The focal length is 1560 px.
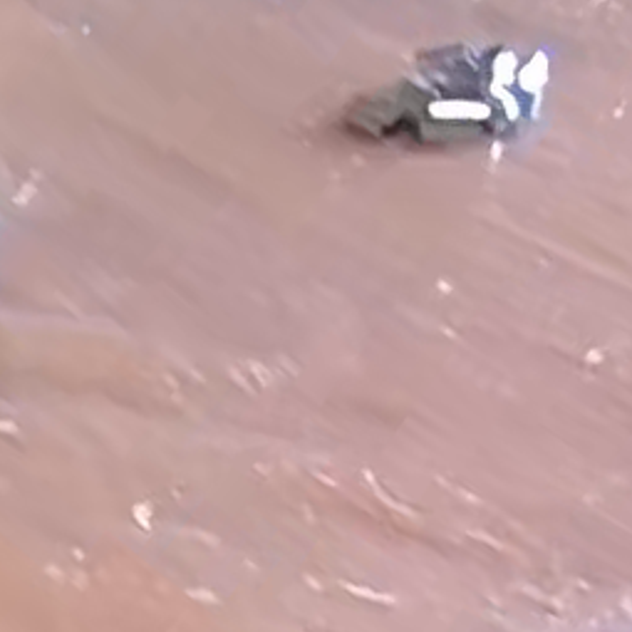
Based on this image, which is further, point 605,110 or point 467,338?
point 605,110

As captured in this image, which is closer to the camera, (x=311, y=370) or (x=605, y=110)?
(x=311, y=370)

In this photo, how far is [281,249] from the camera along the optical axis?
70.0 centimetres

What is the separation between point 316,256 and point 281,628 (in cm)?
22.6

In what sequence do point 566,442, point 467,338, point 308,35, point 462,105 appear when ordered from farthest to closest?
point 308,35 > point 462,105 > point 467,338 > point 566,442

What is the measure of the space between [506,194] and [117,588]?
0.984ft

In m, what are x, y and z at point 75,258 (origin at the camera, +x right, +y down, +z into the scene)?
(-0.108, -0.026, 0.702)

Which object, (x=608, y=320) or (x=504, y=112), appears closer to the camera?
(x=608, y=320)

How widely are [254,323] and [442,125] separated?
17.8 centimetres

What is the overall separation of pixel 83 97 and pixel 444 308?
27.0 centimetres

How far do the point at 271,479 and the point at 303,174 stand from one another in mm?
231

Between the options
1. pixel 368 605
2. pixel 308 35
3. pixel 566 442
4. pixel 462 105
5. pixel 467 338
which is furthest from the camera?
pixel 308 35

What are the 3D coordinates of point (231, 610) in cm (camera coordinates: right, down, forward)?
(-2.7, 9.6, 51.0)

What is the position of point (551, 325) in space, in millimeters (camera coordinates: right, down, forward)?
(97, 4, 640)

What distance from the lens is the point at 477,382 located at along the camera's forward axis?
613 millimetres

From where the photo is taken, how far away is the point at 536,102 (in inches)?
31.08

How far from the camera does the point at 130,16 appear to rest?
3.082ft

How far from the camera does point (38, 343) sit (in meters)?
0.644

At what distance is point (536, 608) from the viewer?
0.506m

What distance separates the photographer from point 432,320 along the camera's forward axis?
651 millimetres

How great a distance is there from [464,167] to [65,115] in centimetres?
21.5

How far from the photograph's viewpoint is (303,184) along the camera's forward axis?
74.7 cm

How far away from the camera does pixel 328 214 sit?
0.715 m
